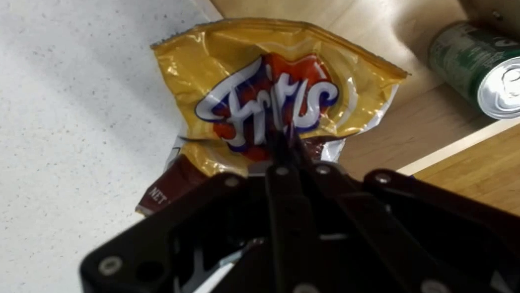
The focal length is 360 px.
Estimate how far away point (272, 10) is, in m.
0.377
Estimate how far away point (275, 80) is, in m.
0.160
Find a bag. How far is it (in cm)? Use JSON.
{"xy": [233, 100], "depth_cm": 16.7}
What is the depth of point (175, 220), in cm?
10.2
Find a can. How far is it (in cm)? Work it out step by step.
Location: (481, 66)
Edges: (468, 101), (503, 35)
Apparent size = √((503 − 468)² + (101 − 35)²) = 75 px
Physical size ≈ 6.6 cm
Depth = focal length × physical size ÷ apparent size = 360 × 6.6 ÷ 75 = 31.7 cm
